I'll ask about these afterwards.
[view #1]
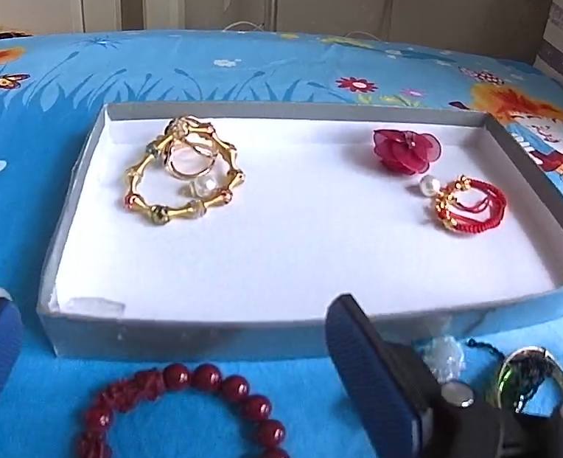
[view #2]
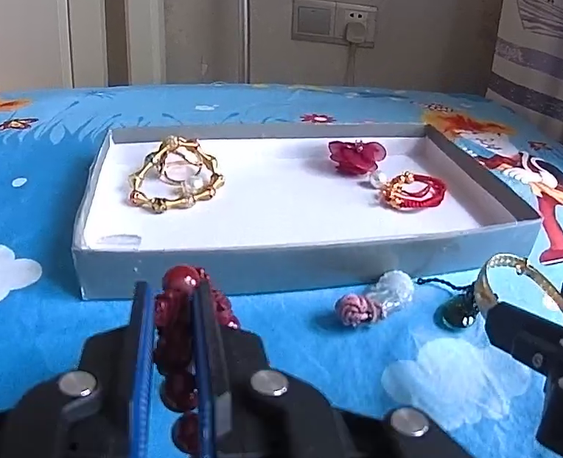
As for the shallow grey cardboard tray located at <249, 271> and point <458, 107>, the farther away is point <458, 107>.
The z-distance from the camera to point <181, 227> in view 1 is 0.234 m.
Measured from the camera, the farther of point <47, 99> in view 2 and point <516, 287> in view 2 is point <47, 99> in view 2.
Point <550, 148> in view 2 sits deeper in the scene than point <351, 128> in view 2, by 0.110 m.
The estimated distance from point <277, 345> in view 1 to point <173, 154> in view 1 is 0.149 m.
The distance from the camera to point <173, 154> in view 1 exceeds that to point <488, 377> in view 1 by 0.082 m.
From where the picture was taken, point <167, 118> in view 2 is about 0.454 m away.
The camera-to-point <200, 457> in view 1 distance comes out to 0.150 m.
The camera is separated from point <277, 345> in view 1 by 0.175 m.
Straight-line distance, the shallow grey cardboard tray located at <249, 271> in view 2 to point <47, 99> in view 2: 0.378 m.
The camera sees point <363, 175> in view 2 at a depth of 0.364 m.
